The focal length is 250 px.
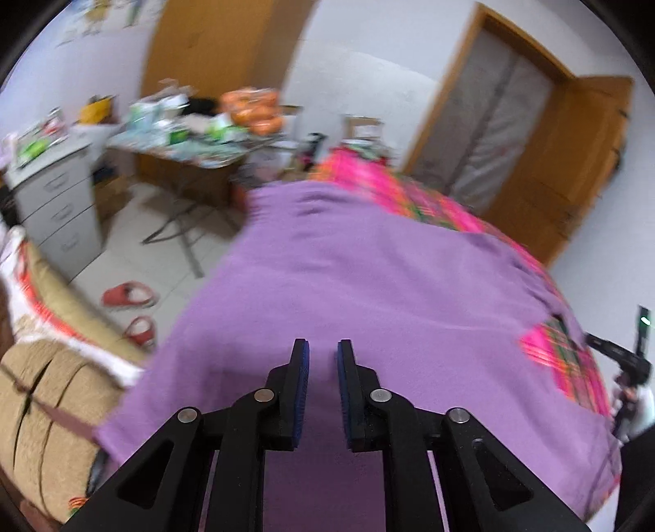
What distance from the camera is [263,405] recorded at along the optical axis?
0.071 metres

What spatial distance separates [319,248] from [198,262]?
1.066 m

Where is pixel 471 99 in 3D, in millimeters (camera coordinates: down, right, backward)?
(-1347, 1076, -1267)

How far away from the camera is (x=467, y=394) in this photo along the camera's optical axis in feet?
0.495

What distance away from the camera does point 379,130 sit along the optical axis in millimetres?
1342

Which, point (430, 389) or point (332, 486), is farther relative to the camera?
point (430, 389)

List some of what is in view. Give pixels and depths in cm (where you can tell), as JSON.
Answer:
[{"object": "grey drawer cabinet", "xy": [61, 204]}, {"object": "cluttered table", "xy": [196, 143], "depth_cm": 68.2}, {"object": "purple garment", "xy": [348, 266], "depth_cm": 20.2}]

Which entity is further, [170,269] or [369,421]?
[170,269]

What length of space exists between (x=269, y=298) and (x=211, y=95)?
4.448ft

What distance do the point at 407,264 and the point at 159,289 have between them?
1032 mm

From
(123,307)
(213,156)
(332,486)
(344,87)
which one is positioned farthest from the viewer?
(344,87)

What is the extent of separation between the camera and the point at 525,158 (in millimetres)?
1289

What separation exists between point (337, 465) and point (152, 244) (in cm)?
133.1

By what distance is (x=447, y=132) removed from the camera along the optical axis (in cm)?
149.1

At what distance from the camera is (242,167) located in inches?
54.23

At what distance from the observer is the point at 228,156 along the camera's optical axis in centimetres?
65.7

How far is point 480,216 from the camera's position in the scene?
1826 mm

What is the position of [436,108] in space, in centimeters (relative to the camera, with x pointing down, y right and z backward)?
(-109.8, 70.5, -121.6)
